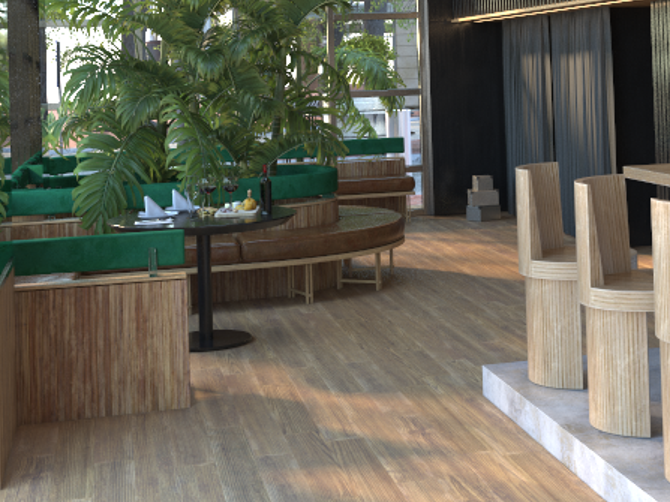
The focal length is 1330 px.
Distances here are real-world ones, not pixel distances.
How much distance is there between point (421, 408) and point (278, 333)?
211 cm

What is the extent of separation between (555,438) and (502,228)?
7380 mm

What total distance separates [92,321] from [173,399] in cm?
54

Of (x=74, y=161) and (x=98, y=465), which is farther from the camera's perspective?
(x=74, y=161)

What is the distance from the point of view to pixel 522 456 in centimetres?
557

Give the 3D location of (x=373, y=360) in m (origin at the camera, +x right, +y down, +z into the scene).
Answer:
(0.22, 0.59, 7.48)

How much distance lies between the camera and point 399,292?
9555 mm

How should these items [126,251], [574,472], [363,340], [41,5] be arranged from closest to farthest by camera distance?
[574,472] < [126,251] < [363,340] < [41,5]

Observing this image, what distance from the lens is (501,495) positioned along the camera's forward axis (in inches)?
202

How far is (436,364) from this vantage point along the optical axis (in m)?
7.28

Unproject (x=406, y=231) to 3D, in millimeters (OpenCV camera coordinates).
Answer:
(694, -188, 12918)

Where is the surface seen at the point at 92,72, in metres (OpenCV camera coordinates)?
(-1.78, -1.32, 9.98)

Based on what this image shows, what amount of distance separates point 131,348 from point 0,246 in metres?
1.04

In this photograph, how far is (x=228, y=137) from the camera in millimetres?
9655

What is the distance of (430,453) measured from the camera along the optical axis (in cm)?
570

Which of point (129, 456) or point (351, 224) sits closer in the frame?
point (129, 456)

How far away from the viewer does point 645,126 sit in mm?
11040

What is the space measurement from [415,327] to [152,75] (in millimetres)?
2926

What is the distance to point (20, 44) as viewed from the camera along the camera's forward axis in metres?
9.25

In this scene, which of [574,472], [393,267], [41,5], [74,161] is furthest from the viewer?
[74,161]

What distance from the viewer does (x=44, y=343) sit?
656 centimetres

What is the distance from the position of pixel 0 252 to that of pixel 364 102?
8.49m

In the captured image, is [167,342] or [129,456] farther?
[167,342]
